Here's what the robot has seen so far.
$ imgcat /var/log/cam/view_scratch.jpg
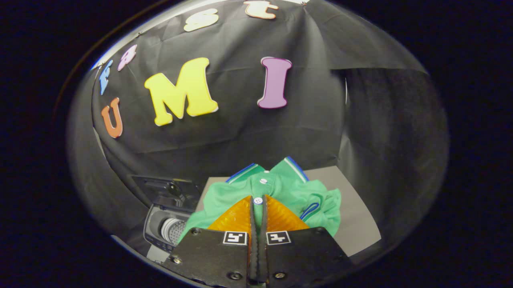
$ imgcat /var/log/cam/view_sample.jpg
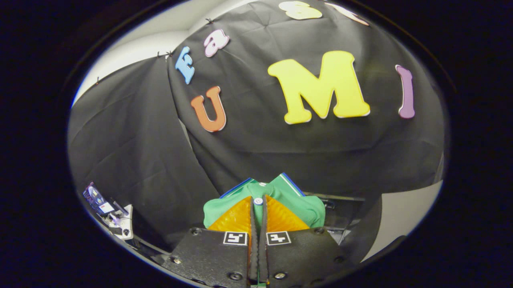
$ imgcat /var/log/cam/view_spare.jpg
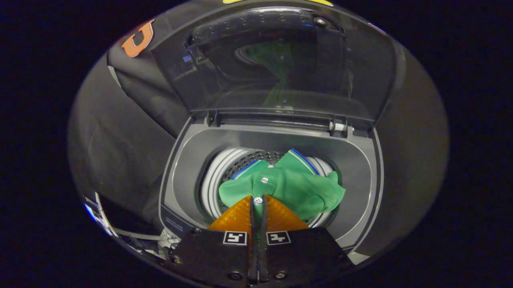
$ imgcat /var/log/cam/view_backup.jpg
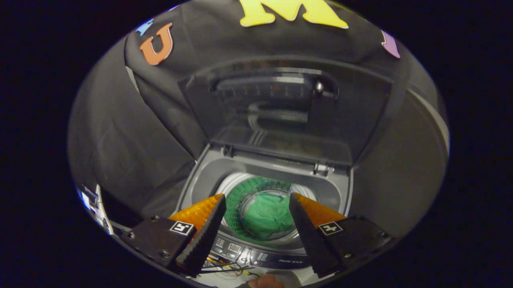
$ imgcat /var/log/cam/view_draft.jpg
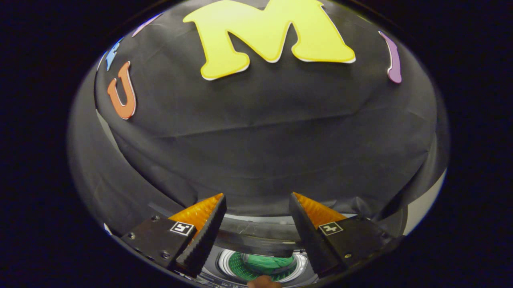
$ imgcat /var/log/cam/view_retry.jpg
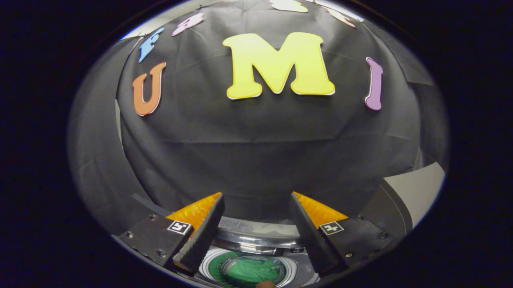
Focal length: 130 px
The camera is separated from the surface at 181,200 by 0.64 m.
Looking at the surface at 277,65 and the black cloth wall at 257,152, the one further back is the black cloth wall at 257,152.
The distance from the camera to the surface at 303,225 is 0.09 m.
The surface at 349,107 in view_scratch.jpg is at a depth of 0.50 m.
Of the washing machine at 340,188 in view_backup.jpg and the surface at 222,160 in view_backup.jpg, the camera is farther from the surface at 222,160 in view_backup.jpg.
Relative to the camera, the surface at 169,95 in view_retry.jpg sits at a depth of 0.41 m.
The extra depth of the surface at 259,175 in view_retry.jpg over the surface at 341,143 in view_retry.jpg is 0.08 m.
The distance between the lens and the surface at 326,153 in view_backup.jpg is 0.25 m.
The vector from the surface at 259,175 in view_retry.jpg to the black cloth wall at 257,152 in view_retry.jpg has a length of 0.11 m.
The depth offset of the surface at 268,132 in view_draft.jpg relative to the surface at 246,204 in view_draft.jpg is -0.29 m.
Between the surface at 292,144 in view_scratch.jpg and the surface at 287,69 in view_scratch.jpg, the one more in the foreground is the surface at 287,69 in view_scratch.jpg.
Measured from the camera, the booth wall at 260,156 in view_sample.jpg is 0.72 m away.
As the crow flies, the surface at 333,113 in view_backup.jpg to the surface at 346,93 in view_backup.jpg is 0.05 m.
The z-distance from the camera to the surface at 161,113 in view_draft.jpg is 0.33 m.
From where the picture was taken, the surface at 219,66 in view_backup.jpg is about 0.16 m away.
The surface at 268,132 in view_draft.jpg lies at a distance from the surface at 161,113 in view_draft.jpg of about 0.37 m.
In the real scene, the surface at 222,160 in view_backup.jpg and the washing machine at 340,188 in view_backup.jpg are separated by 0.30 m, point to point.
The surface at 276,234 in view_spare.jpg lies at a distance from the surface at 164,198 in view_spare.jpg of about 0.24 m.
